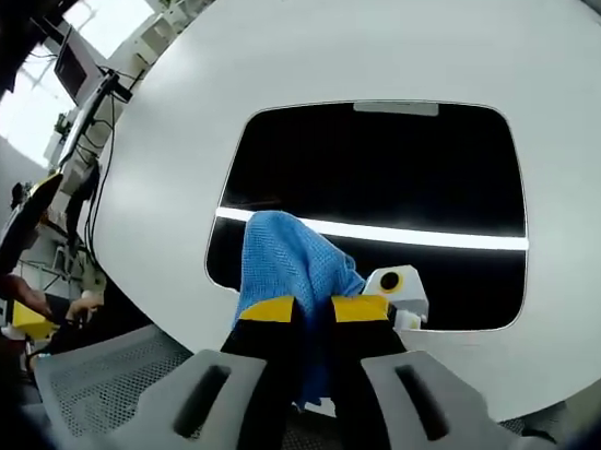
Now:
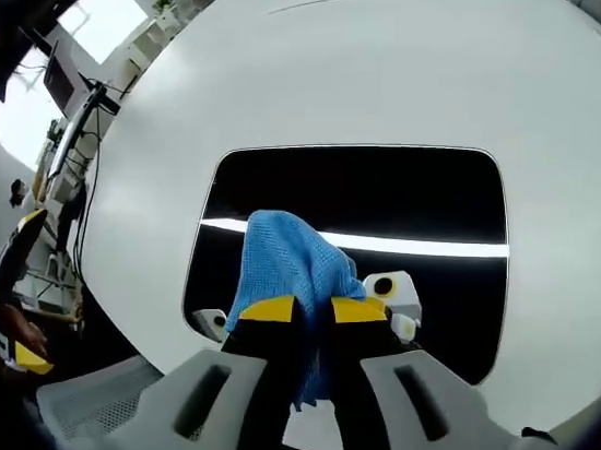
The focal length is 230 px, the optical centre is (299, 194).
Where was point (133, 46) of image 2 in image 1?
[141, 40]
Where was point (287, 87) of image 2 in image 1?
[302, 66]
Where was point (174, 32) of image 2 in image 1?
[181, 26]
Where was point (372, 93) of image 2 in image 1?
[382, 69]
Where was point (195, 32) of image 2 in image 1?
[205, 21]
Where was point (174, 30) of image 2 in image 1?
[181, 24]
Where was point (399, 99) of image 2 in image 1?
[408, 74]
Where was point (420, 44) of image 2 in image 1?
[426, 27]
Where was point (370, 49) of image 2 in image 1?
[380, 32]
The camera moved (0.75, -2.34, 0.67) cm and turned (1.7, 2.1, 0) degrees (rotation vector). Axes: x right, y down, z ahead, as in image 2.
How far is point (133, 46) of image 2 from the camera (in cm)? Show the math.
In image 1: (141, 40)
Lens distortion: too large to triangulate
Estimated depth ≈ 296.0 cm
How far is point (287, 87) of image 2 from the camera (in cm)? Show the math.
In image 1: (302, 66)
Lens distortion: too large to triangulate
Estimated depth ≈ 22.4 cm
